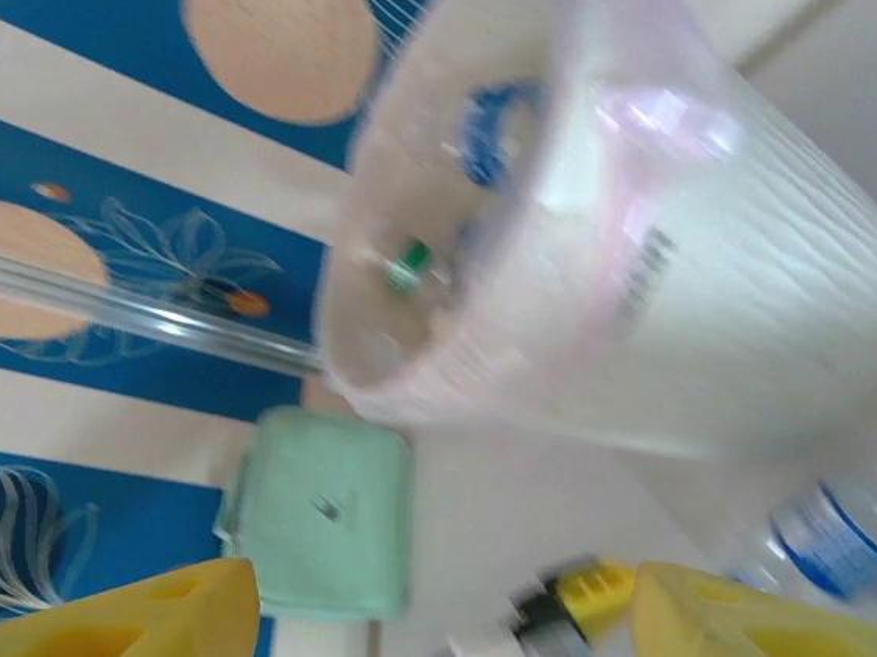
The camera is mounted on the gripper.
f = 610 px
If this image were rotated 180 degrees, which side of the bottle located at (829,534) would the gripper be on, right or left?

Right.

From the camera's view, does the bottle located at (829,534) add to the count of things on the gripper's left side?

No.

